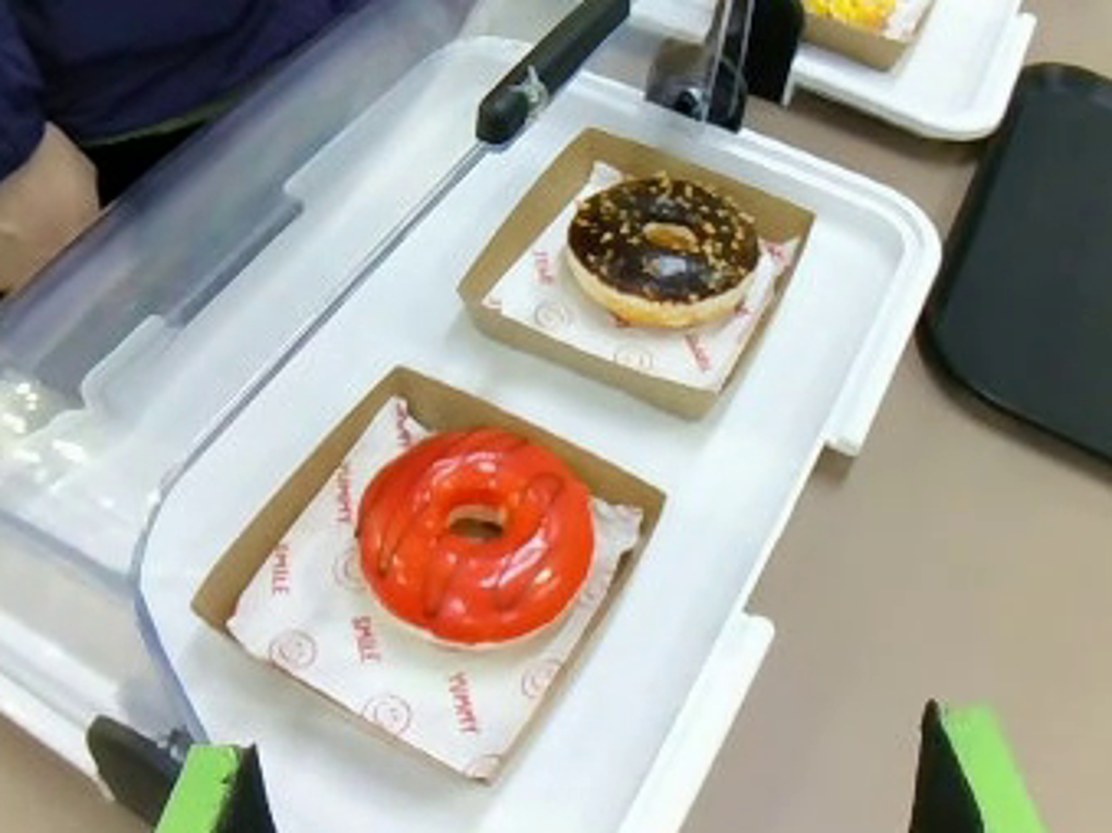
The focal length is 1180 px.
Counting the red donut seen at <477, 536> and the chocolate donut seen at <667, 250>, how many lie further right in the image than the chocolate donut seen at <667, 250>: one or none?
None.
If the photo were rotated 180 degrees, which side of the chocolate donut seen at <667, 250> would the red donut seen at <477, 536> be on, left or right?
Right.
